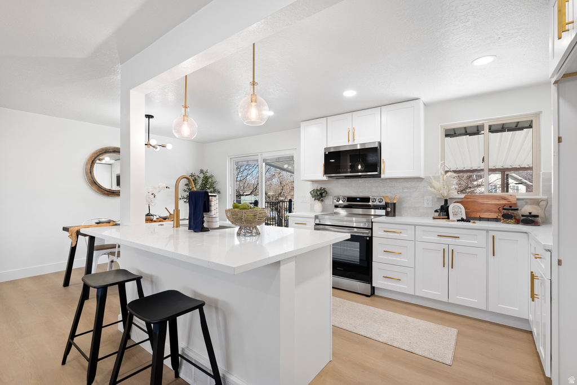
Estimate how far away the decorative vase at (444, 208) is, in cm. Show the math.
Edges: (447, 198), (447, 218)
Real size ≈ 23.3 cm
Apparent size = 218 - 198 = 20 px
Focal length ≈ 260 px
Depth = focal length * real size / apparent size = 260 * 23.3 / 20 = 302.9 cm
